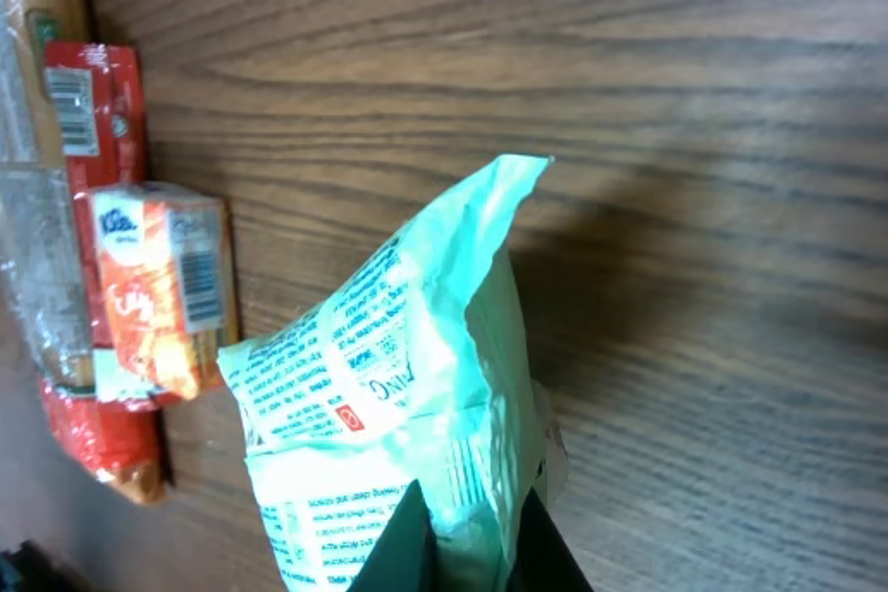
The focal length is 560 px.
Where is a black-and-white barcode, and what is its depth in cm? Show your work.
Pixel: (67, 80)
Edges: (68, 69), (76, 155)
Size in pixels = √((76 - 68)² + (155 - 69)²) = 86 px
Real size ≈ 3.2 cm
Depth = focal length × real size / size in pixels = 560 × 3.2 / 86 = 20.8 cm
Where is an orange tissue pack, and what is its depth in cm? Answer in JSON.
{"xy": [160, 224], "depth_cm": 18.9}
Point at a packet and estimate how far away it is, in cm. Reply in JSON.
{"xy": [415, 358], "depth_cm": 7.6}
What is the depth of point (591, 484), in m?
0.146
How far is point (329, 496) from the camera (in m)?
0.107
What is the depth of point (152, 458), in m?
0.278
